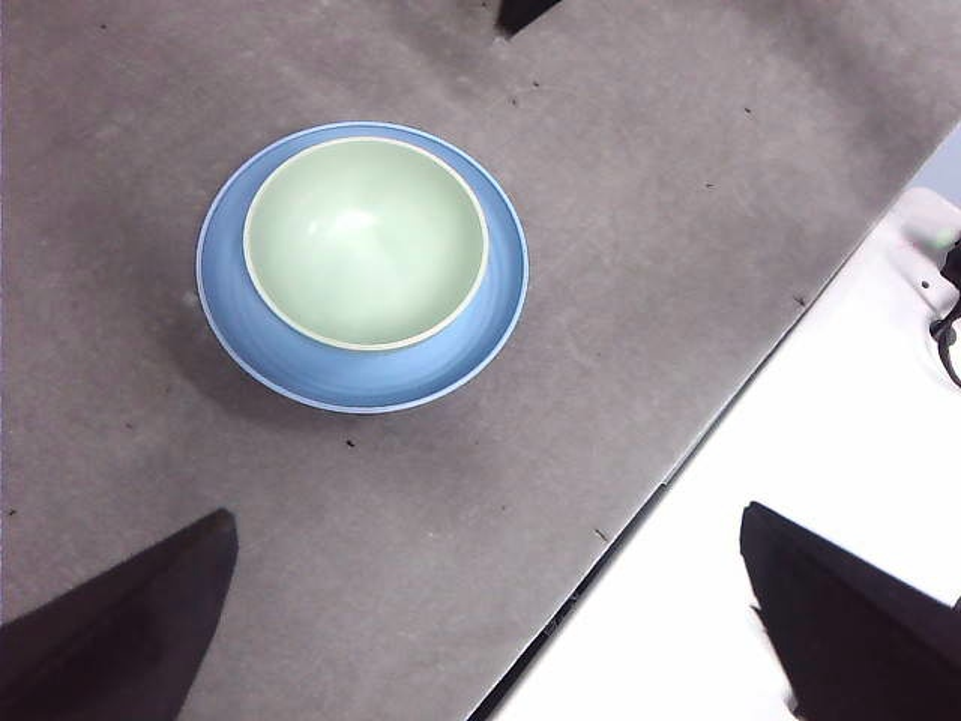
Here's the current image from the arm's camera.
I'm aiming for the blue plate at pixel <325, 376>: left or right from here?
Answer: I'm going with left.
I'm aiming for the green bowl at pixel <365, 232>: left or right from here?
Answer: I'm going with left.
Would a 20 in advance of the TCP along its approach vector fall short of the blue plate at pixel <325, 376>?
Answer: No
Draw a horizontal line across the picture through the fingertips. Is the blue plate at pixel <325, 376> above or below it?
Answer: The blue plate at pixel <325, 376> appears above the fingertips in the picture.
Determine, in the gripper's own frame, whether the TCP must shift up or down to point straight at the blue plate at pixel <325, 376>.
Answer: For pointing at the blue plate at pixel <325, 376>, the required vertical shift in the tool frame is down.
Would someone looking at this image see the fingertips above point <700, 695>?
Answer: Yes.
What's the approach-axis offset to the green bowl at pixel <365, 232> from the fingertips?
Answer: The green bowl at pixel <365, 232> is 35.2 cm ahead.
